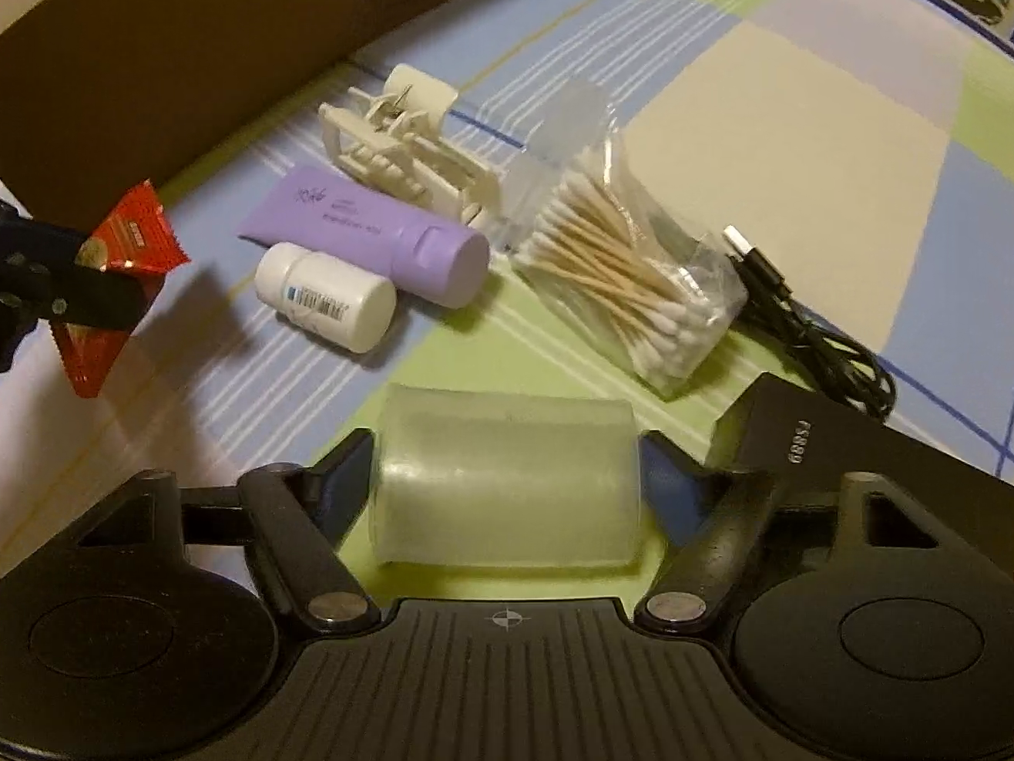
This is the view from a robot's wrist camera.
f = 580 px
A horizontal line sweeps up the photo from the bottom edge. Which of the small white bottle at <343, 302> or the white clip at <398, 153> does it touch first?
the small white bottle
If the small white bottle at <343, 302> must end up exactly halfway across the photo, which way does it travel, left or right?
right
